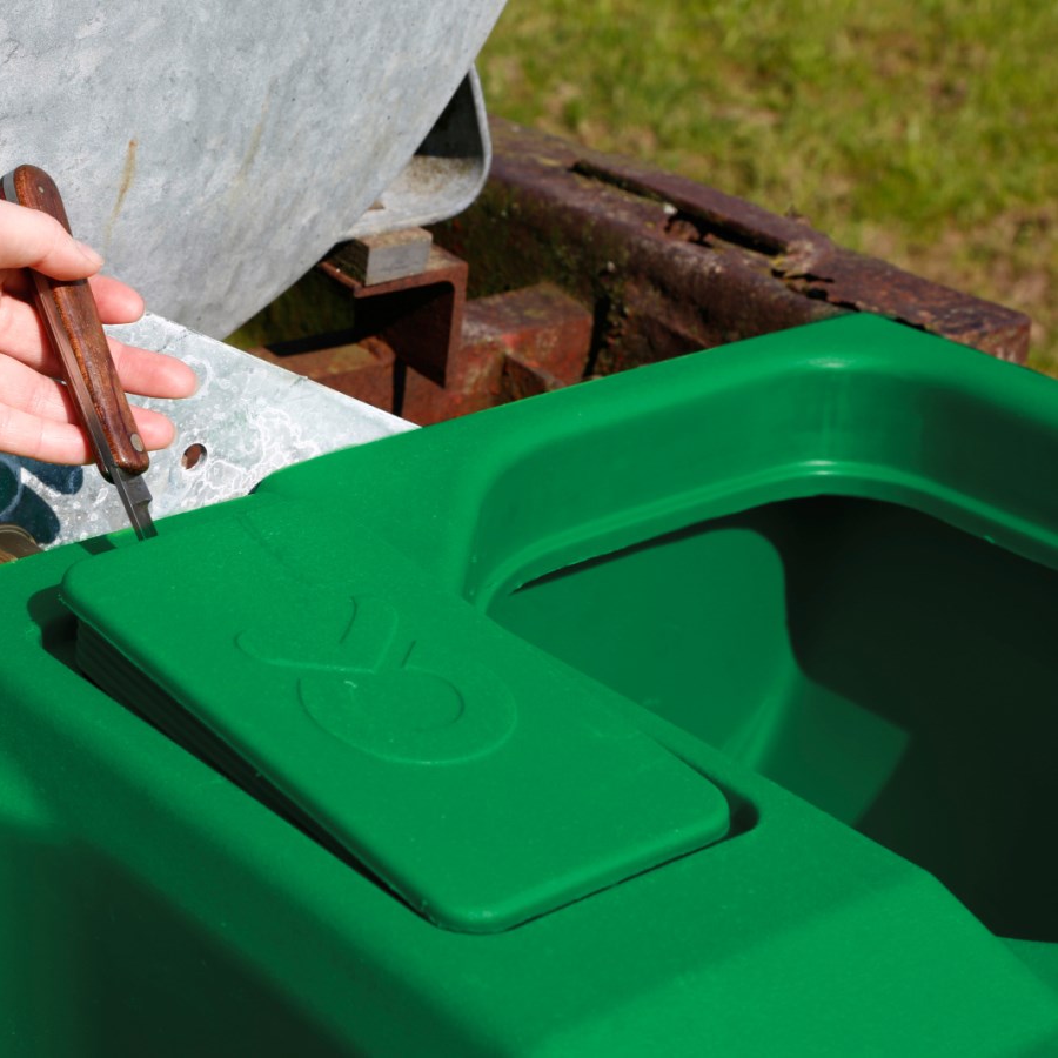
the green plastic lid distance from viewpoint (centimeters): 90.6
